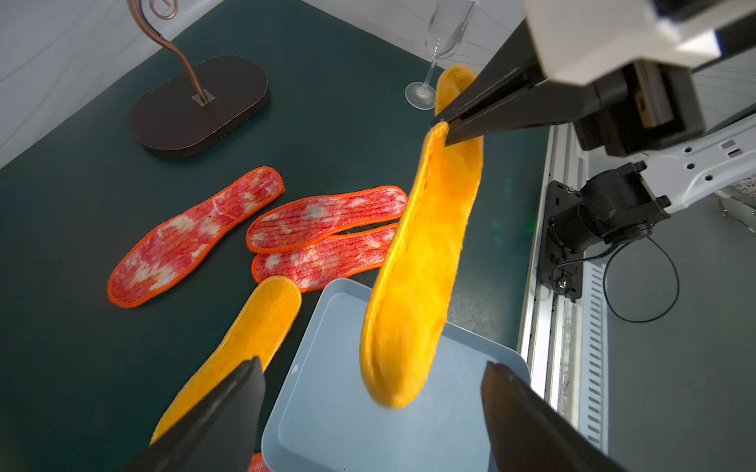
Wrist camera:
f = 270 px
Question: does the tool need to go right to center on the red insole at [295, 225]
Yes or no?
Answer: No.

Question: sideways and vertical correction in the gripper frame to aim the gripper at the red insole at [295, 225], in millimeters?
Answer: Aligning the claw with the red insole at [295, 225] in the gripper frame takes 110 millimeters left and 75 millimeters down.

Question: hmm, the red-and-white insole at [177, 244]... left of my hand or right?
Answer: Easy: left.

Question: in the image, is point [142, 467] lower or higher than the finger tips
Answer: In the image, point [142, 467] appears lower than the finger tips.

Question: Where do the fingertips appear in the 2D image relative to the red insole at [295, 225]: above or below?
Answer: The fingertips appear below the red insole at [295, 225] in the 2D image.

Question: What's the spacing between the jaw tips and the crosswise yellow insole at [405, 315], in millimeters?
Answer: About 47 millimeters from the crosswise yellow insole at [405, 315].

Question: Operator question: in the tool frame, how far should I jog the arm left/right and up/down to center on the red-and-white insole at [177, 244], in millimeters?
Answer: To line the gripper up with the red-and-white insole at [177, 244] in its own frame, it should move 250 millimeters left and 82 millimeters down.

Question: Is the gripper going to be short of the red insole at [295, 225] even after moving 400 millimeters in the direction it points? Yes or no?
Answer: No.

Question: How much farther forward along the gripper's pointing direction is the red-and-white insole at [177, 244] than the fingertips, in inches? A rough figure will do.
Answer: About 9 inches along the axis.

